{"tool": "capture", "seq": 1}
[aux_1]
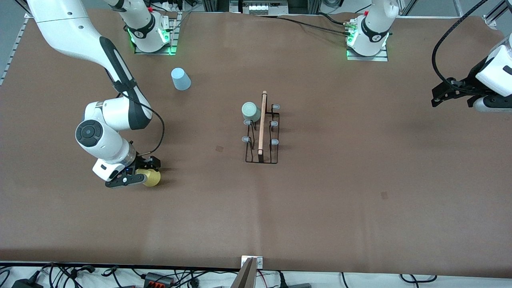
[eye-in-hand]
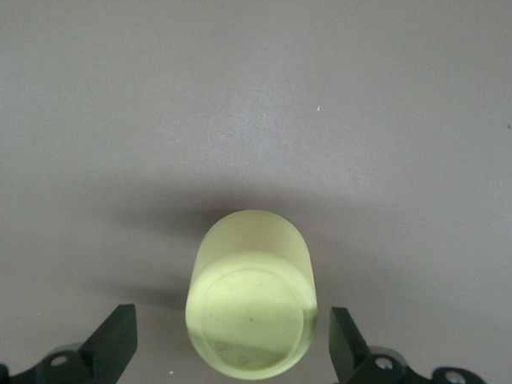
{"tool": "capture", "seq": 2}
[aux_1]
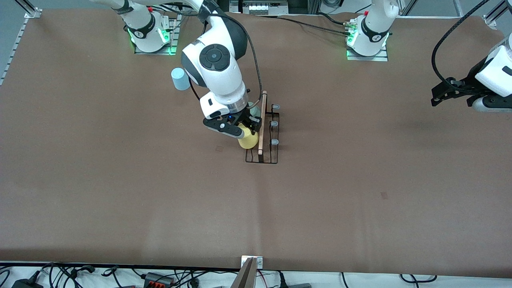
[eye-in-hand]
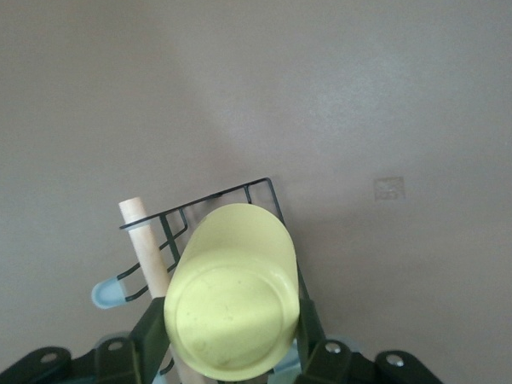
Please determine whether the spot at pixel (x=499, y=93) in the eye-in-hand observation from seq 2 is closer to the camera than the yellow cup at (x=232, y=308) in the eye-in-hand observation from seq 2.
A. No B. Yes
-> A
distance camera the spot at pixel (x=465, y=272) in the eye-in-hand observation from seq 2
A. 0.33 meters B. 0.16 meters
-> A
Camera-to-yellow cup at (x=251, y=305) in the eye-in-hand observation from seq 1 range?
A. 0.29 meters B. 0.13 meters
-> B
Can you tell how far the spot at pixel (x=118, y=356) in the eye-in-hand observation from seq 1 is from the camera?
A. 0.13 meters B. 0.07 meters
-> A
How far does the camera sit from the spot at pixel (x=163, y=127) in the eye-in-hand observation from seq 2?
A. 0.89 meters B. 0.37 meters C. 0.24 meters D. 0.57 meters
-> B
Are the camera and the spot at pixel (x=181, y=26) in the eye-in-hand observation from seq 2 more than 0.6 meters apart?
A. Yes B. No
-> B
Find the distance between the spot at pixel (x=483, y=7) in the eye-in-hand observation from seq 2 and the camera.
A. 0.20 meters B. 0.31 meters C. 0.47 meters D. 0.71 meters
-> B
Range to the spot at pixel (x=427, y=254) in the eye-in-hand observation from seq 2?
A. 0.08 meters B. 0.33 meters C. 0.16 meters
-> B
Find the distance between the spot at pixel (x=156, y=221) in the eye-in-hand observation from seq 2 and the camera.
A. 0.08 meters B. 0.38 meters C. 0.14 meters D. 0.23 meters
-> B
